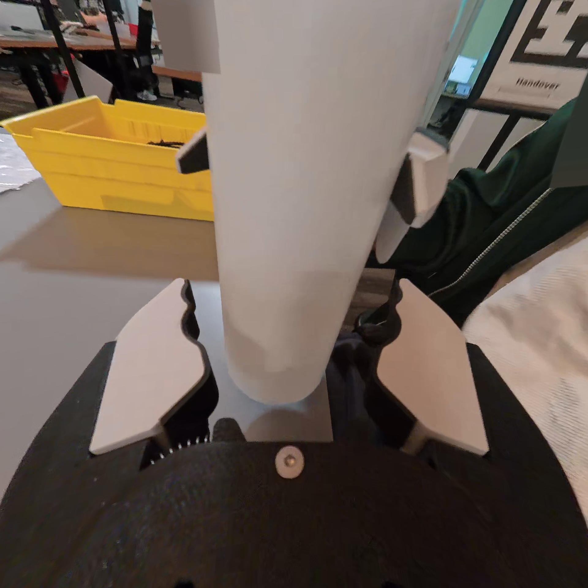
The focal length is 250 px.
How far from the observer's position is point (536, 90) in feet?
1.839

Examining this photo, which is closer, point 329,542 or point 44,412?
point 329,542

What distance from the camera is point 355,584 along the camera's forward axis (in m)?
0.036

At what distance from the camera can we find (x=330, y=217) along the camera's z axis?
84mm

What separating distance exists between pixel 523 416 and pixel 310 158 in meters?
0.088

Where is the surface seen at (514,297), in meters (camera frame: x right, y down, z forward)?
(0.202, 0.003, 0.225)

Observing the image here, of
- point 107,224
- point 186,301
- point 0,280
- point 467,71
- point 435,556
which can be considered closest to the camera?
point 435,556

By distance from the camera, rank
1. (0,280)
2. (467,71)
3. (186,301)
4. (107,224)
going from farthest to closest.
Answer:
(467,71) → (107,224) → (0,280) → (186,301)

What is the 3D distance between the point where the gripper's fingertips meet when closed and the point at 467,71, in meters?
5.209

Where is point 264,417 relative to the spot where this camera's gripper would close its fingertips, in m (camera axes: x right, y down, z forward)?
(-0.022, 0.108, 0.053)

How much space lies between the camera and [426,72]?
0.065m

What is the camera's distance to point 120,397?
67mm

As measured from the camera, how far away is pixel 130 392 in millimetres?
68

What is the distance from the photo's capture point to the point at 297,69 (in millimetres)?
58

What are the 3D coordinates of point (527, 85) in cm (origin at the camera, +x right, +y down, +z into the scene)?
(53.4, -47.7, 56.5)

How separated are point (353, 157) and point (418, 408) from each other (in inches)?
2.83

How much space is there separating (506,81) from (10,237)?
98.8cm

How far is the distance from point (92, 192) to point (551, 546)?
1.570ft

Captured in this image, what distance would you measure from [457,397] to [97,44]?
3675 mm

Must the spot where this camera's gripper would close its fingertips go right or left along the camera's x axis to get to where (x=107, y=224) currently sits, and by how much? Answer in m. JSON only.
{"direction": "left", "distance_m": 0.259}

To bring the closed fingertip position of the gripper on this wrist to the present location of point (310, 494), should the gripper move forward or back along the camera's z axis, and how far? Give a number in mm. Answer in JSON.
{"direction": "back", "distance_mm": 99}

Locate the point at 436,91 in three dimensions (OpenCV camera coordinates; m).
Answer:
(1.749, -2.480, 3.020)

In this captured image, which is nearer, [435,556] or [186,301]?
[435,556]

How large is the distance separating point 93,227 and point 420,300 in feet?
1.344

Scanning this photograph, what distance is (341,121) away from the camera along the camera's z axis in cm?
6.6

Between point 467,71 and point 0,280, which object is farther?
point 467,71

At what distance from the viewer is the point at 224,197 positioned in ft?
0.295
